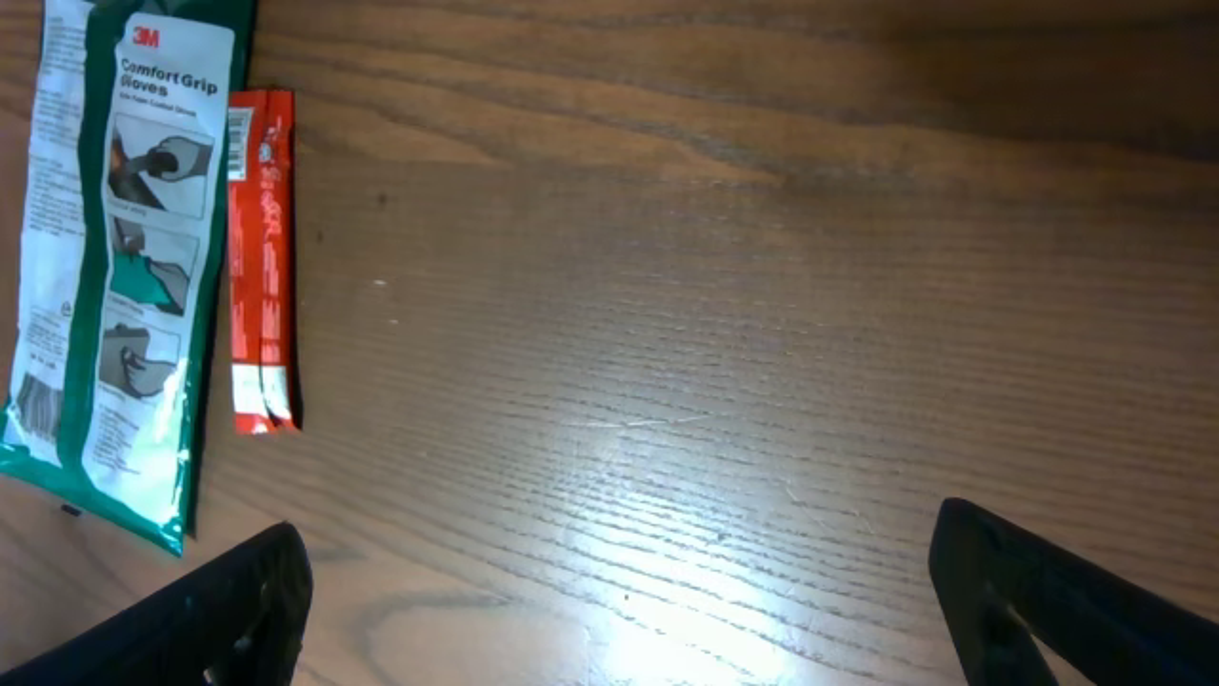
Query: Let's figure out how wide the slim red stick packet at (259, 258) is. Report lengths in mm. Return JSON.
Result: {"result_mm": 32}
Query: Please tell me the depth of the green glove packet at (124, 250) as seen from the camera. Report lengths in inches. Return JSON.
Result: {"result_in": 11.6}
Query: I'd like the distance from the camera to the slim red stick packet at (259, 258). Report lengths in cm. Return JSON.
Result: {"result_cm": 27.7}
